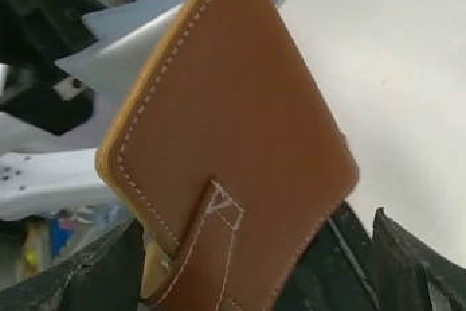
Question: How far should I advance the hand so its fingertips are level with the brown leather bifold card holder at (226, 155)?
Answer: Around 0.011 m

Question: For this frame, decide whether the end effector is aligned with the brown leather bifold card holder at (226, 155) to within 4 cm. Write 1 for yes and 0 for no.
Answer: 1

